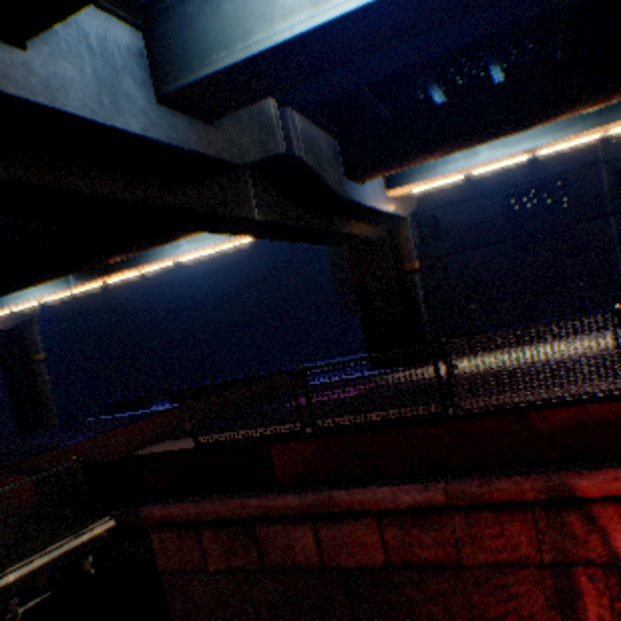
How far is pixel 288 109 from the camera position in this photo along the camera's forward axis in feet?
62.6

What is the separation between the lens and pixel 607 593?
953 centimetres

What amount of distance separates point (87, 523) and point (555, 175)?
35.9 meters

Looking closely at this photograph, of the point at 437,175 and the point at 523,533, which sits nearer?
the point at 523,533

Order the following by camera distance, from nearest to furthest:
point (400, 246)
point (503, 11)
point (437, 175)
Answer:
point (503, 11) → point (437, 175) → point (400, 246)

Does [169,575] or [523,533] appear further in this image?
[169,575]

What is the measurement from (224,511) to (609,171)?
3555cm

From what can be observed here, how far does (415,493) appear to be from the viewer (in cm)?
1027

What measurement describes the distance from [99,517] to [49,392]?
110 ft

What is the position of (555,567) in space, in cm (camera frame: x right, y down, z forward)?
(364, 394, 977)

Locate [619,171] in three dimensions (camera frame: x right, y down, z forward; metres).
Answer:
(17.73, -7.73, 40.91)

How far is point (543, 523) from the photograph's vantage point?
976cm

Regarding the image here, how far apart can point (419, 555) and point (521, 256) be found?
110ft

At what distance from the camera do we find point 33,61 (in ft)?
30.9

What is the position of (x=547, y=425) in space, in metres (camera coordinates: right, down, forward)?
(3.47, 1.78, 9.90)

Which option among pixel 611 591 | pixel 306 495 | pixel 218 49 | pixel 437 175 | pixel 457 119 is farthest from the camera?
pixel 437 175

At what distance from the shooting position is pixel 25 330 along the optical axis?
41.9 meters

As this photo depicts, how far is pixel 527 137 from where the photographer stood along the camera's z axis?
25935 mm

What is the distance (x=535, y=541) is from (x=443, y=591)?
1740mm

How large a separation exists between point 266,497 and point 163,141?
272 inches

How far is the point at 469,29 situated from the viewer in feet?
58.8

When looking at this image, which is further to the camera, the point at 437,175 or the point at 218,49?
the point at 437,175

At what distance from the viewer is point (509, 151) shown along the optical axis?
26.2 meters
